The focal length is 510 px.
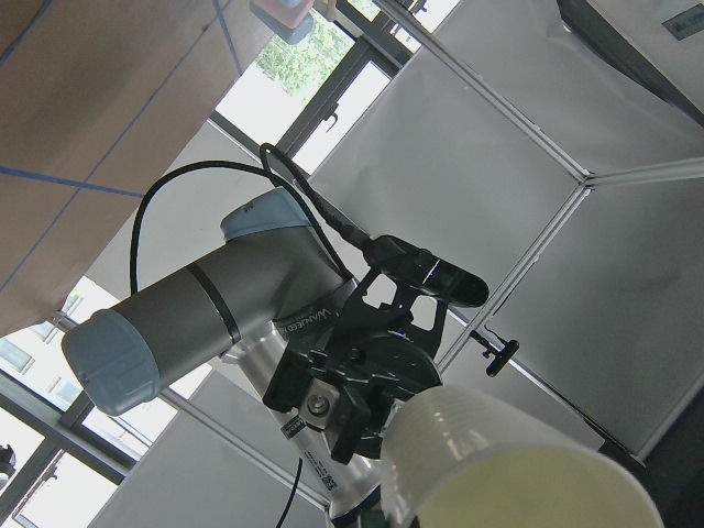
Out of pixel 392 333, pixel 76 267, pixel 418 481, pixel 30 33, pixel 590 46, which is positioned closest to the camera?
pixel 418 481

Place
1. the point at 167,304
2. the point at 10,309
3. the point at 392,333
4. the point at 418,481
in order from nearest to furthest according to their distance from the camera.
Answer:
the point at 418,481 < the point at 392,333 < the point at 167,304 < the point at 10,309

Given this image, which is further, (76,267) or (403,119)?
(403,119)

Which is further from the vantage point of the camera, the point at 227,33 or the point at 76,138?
the point at 227,33

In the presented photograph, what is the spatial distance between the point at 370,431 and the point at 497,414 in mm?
181

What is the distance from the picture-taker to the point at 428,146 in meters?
2.68

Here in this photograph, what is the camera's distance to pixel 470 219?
2712 millimetres

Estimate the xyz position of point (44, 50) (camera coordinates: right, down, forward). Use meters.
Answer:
(-0.344, -0.242, 0.568)

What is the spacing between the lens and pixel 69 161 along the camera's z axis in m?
0.80

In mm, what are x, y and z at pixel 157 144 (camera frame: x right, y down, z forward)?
(-421, -265, 1106)

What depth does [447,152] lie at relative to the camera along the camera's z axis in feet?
8.82

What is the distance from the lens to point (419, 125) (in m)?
2.68

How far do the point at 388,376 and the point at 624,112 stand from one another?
3116 millimetres

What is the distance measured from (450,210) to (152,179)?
5.816 ft

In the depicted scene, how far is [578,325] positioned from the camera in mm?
2913

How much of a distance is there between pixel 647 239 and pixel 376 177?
161.1 cm

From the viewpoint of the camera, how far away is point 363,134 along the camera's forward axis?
8.760 ft

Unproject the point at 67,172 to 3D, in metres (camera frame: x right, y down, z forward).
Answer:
(-0.458, -0.153, 0.822)

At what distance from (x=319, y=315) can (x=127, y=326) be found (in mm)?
148

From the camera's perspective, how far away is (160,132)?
3.520ft

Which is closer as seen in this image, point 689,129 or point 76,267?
point 76,267

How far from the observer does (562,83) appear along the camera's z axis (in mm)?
2852

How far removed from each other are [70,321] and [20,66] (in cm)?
89.8
